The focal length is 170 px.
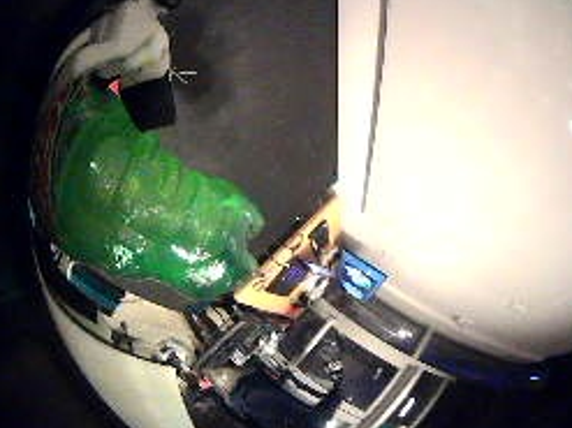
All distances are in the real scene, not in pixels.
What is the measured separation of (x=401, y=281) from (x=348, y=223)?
0.59 m

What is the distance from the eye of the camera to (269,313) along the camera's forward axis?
109.9 cm

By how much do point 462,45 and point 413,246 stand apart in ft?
2.76

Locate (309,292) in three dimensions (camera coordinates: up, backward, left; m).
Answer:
(-0.652, -1.419, -0.160)

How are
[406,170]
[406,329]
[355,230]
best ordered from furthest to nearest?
[406,329] > [355,230] > [406,170]

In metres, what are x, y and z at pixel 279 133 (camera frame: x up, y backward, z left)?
(0.227, -0.480, 0.029)

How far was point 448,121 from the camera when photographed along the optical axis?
277 mm

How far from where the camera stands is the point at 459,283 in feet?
1.95

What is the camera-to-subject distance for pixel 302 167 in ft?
2.03

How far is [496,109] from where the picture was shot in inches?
5.92

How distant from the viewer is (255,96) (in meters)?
0.38

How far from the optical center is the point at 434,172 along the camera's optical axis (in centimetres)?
40.7

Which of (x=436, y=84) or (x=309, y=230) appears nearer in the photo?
(x=436, y=84)

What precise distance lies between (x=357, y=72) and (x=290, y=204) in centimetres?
51.3

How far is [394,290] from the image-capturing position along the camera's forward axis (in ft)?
4.05

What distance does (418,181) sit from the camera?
48.2 cm

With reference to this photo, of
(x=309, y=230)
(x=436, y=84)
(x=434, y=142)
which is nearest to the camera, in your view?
(x=436, y=84)

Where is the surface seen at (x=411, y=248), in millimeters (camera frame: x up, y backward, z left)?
(-199, -743, -612)

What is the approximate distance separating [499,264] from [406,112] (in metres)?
0.73

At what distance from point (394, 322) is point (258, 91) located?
3.00 m

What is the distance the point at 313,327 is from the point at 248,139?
2631 mm

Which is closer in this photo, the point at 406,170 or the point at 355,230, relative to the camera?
the point at 406,170

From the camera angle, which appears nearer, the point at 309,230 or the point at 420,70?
the point at 420,70
